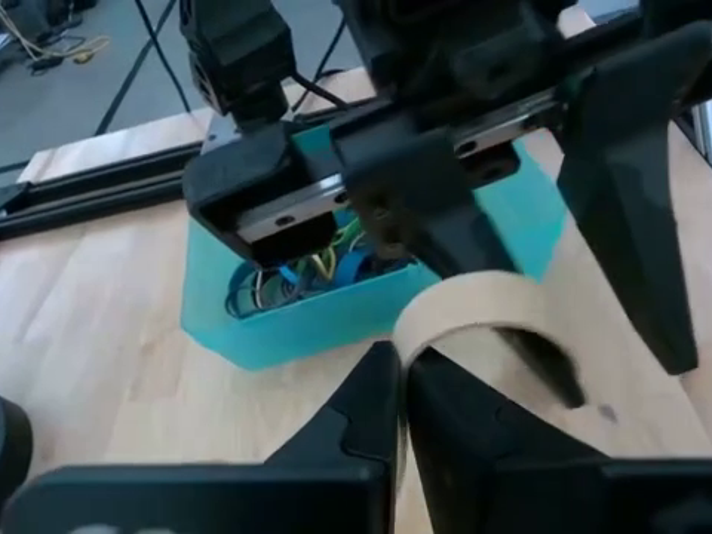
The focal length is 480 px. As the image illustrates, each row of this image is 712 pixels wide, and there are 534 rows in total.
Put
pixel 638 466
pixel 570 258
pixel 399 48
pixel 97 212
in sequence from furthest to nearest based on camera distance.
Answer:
pixel 97 212, pixel 570 258, pixel 399 48, pixel 638 466

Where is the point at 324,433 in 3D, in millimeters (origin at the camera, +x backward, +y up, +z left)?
(-64, -22, 4)

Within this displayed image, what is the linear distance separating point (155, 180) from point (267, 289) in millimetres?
232

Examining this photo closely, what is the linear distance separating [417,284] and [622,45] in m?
0.187

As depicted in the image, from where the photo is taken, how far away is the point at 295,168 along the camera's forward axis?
0.147 meters

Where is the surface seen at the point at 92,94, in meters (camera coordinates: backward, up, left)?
(-2.931, 1.063, 1.623)

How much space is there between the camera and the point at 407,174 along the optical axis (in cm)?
12.3

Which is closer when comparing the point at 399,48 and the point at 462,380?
the point at 462,380

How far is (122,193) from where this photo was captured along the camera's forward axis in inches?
20.47

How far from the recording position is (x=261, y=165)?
5.10 inches

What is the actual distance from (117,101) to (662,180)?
3.122 meters

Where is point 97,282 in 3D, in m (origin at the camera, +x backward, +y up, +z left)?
(-0.461, -0.015, 0.251)

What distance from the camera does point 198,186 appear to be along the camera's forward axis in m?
0.131

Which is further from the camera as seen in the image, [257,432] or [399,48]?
[257,432]

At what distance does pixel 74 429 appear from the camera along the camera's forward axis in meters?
0.357

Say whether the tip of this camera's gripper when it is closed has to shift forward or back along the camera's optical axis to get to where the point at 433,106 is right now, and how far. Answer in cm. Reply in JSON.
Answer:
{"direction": "forward", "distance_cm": 2.7}

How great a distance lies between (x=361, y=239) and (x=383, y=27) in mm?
237

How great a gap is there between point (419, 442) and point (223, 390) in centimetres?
28.3

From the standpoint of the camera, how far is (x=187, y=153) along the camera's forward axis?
529mm

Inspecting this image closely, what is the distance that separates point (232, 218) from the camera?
14.8 centimetres

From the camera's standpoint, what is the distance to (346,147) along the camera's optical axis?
5.25 inches

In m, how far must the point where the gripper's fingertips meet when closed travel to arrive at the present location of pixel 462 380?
0.028

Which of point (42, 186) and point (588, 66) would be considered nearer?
point (588, 66)

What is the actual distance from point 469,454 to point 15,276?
575 millimetres

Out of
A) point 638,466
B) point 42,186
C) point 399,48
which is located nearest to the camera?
point 638,466

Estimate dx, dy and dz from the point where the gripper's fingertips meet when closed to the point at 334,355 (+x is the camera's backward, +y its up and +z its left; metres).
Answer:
(-0.233, -0.043, 0.025)

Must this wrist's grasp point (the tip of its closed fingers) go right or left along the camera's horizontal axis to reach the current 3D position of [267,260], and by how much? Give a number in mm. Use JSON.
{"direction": "left", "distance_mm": 41}
